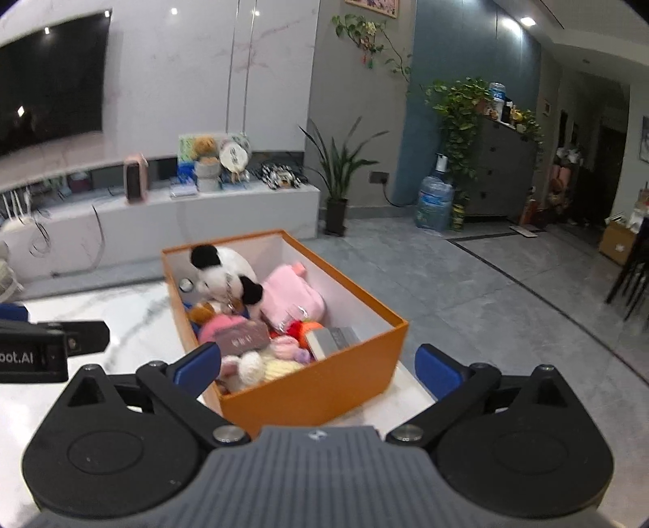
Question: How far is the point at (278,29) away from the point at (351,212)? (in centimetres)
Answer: around 137 centimetres

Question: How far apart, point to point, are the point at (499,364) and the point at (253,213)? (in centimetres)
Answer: around 137 centimetres

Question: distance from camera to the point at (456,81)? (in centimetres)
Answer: around 195 centimetres

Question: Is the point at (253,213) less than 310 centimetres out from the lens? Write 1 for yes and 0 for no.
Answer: 1

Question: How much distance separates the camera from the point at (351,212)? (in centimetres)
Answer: around 218 centimetres

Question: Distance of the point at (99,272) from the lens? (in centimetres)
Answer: around 126 centimetres

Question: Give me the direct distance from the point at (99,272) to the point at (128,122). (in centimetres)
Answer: around 81 centimetres

